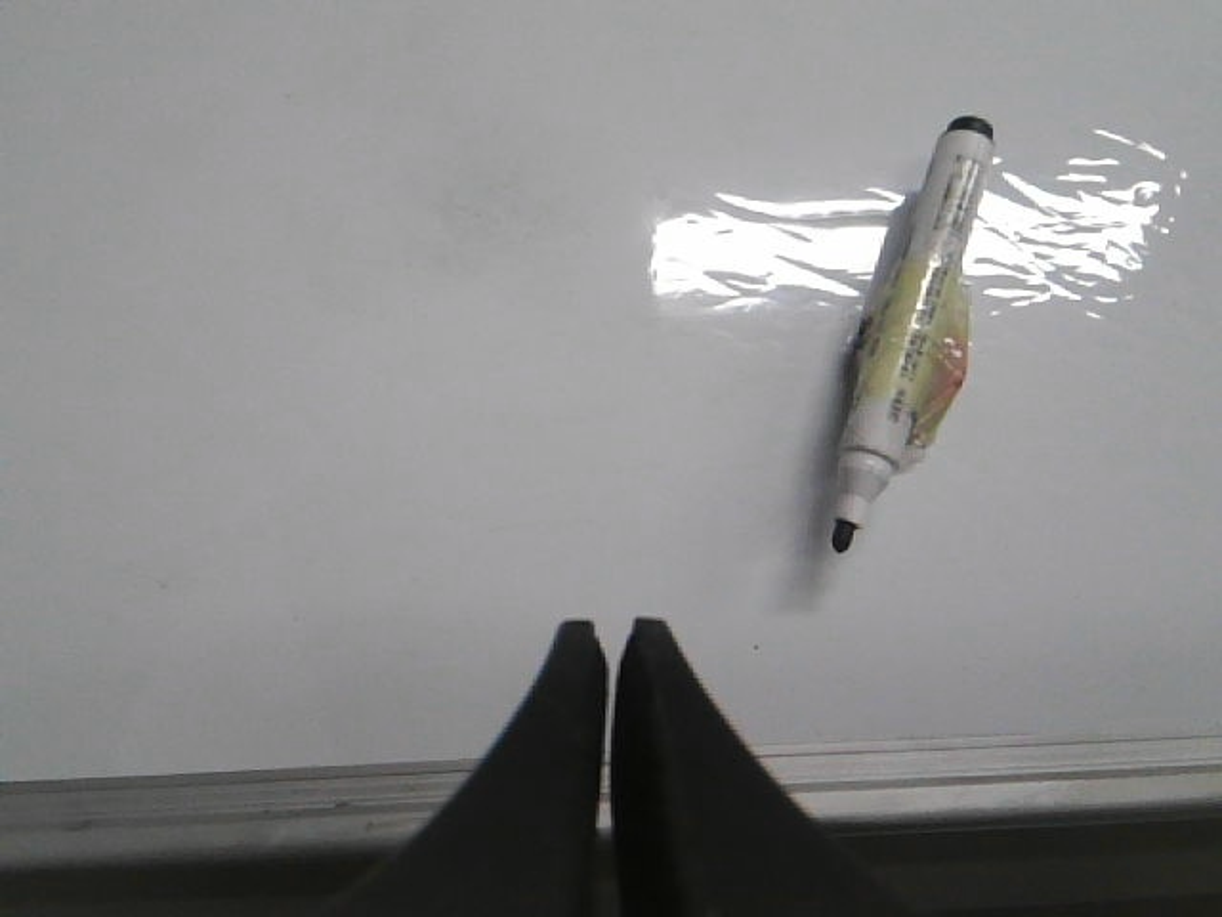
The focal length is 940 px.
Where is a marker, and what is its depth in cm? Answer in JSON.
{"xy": [913, 339], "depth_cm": 24.1}
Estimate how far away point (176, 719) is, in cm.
23.5
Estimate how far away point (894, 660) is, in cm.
24.3
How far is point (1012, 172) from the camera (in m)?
0.287
